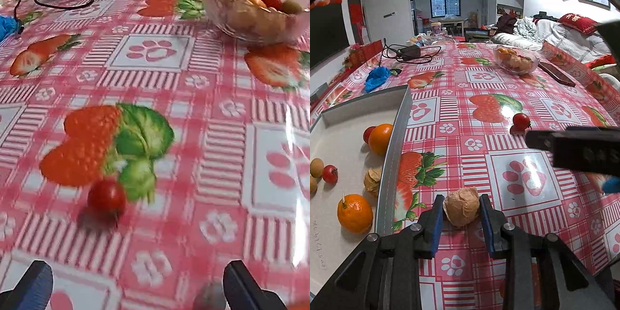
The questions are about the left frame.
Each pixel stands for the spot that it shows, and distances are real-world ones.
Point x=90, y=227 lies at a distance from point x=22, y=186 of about 6.0 cm.
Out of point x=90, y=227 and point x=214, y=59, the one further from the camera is point x=214, y=59.
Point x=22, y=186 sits 16.8 cm from the camera.
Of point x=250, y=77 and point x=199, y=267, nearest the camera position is point x=199, y=267.
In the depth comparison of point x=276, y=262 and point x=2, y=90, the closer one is point x=276, y=262.
